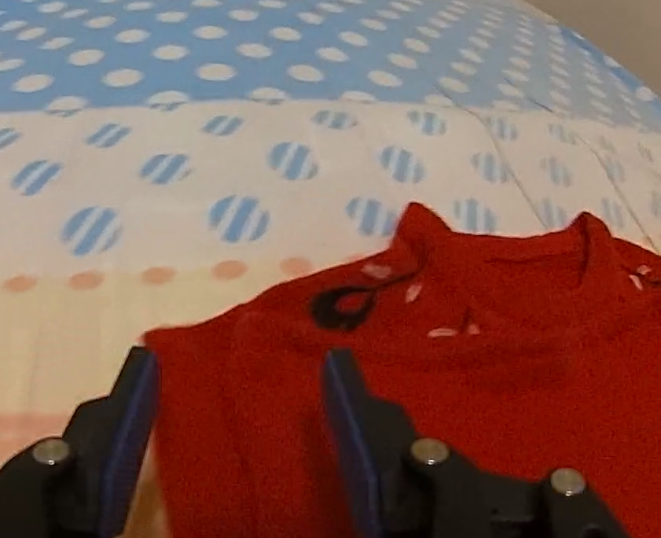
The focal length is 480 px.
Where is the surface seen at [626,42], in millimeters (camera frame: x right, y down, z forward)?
(1122, -769, 1366)

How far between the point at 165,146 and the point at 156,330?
0.14 metres

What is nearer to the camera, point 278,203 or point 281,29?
point 278,203

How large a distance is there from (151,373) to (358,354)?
96 millimetres

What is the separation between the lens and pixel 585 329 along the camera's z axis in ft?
0.78

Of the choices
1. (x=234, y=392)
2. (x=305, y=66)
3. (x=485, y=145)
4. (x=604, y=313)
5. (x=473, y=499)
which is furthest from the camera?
(x=305, y=66)

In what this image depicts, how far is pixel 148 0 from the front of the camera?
44.9 cm

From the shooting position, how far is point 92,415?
0.282ft

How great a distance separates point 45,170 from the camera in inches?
9.19

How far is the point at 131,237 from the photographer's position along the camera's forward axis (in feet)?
0.71

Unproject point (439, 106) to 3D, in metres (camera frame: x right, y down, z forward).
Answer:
(0.093, -0.129, 0.371)

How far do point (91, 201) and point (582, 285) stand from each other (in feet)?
0.92

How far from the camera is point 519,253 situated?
0.871 feet

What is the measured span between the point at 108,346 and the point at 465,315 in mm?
161

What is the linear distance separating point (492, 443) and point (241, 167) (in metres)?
0.20

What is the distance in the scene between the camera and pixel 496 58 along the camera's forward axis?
508 mm

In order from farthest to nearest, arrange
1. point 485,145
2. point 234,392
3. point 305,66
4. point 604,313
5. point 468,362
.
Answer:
point 305,66 > point 485,145 > point 604,313 > point 468,362 > point 234,392

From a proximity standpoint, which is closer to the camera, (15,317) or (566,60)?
(15,317)

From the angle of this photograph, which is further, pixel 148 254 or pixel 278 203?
pixel 278 203

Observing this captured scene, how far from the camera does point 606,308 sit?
0.25 metres

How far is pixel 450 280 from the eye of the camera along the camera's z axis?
23.3cm

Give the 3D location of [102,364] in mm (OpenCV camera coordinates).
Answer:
(-89, 39, 173)

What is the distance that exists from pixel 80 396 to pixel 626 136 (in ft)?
1.78
